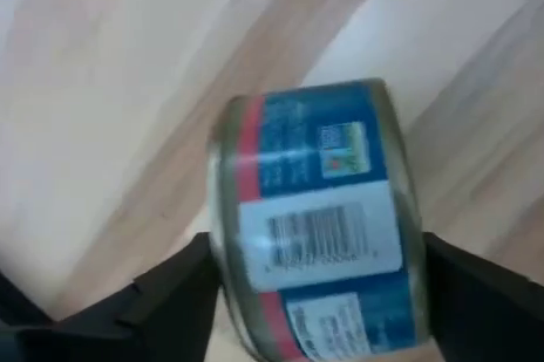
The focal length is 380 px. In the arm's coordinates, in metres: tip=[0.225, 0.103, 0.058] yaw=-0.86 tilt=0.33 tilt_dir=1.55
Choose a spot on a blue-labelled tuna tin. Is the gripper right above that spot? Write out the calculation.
Blue-labelled tuna tin: pixel (314, 218)
Where the gripper would land: (315, 254)
Offset right in the picture: about 0.004 m
Offset up in the picture: about 0.016 m
Picture right, in the arm's axes = (cos(yaw), sin(yaw)) = (cos(-0.86), sin(-0.86)) = (0.652, -0.758)
Picture up, in the arm's axes = (-sin(yaw), cos(yaw)) = (0.758, 0.652)
Move = offset right * picture right + offset up * picture up = 0.004 * (0.652, -0.758) + 0.016 * (0.758, 0.652) = (0.015, 0.007) m
New position = tip + move = (0.225, 0.103) + (0.015, 0.007) = (0.240, 0.110) m
Length of the move = sqrt(0.015^2 + 0.007^2) = 0.017 m
Lined up (within 0.02 m)? 0.017 < 0.02, so yes
